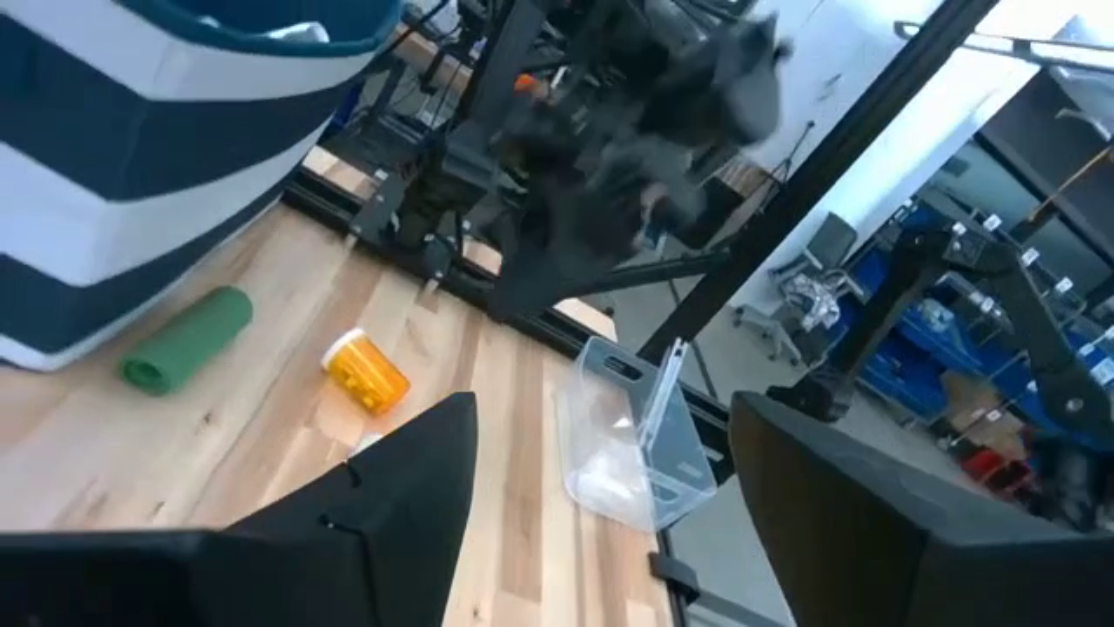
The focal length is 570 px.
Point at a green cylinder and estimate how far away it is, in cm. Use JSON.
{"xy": [161, 364], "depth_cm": 37.5}
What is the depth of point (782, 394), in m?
0.846
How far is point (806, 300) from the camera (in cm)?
443.3
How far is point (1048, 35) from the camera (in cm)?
294.5
